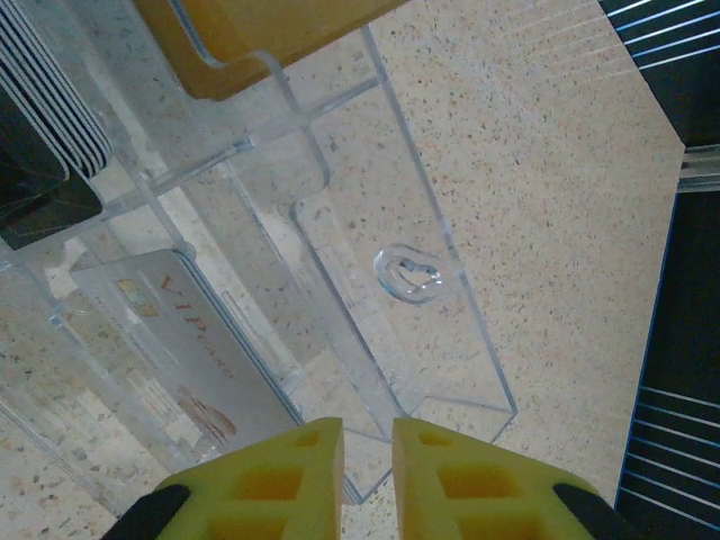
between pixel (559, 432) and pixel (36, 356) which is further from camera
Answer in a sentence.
Of pixel (559, 432) and pixel (36, 356), the one farther from the camera is pixel (559, 432).
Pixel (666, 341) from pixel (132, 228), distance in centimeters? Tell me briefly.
The Euclidean distance from pixel (666, 341) to pixel (132, 228) measures 55 centimetres.
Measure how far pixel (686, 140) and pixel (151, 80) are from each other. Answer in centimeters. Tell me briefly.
Pixel (686, 140) and pixel (151, 80) sit about 55 centimetres from each other.
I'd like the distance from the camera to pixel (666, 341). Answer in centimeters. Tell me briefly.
The picture puts pixel (666, 341) at a depth of 49 centimetres.
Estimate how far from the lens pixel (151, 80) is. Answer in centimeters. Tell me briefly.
Along the camera's viewing axis, pixel (151, 80) is 15 centimetres out.
